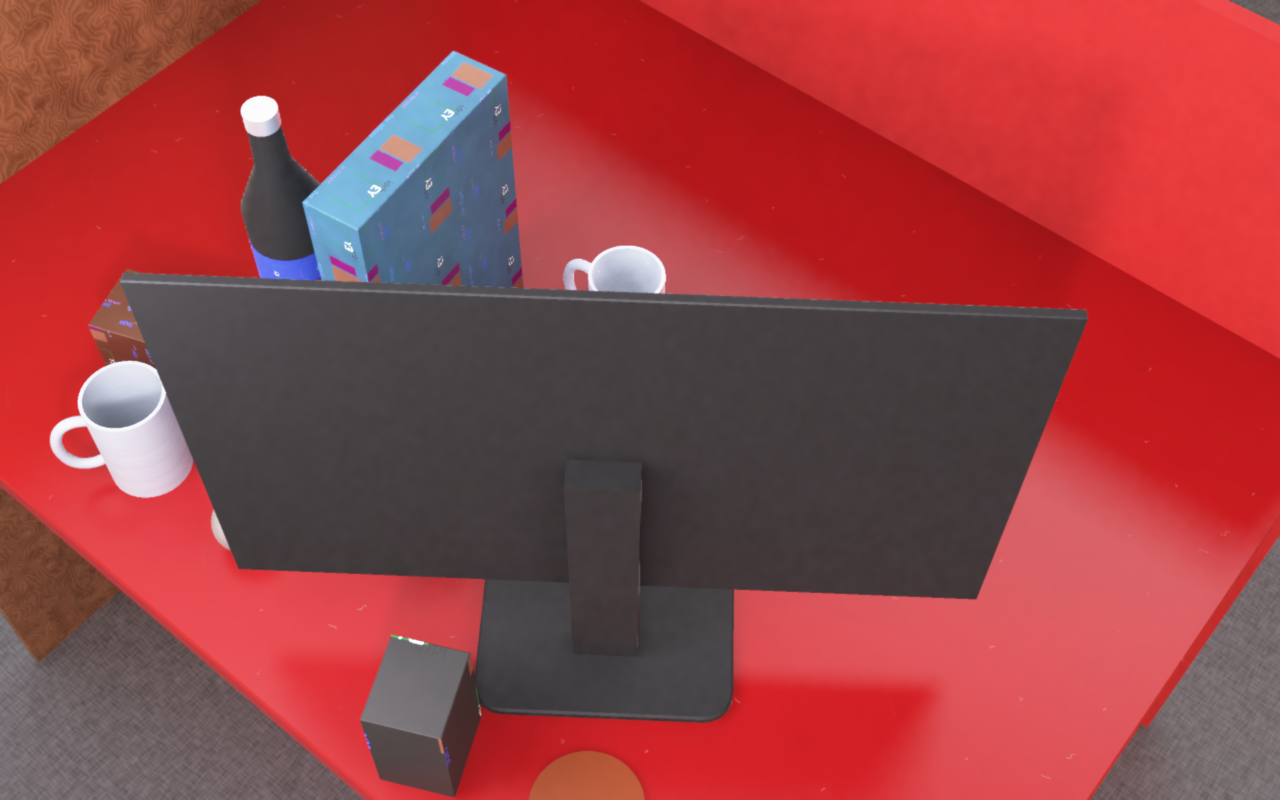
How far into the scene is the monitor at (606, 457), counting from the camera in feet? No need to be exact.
4 feet
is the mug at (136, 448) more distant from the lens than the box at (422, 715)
Yep
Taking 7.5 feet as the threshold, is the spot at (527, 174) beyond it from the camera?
Nope
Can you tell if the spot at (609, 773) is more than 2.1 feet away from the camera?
Yep
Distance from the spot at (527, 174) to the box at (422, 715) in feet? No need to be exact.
2 feet
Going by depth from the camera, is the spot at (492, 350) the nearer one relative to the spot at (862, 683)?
Yep
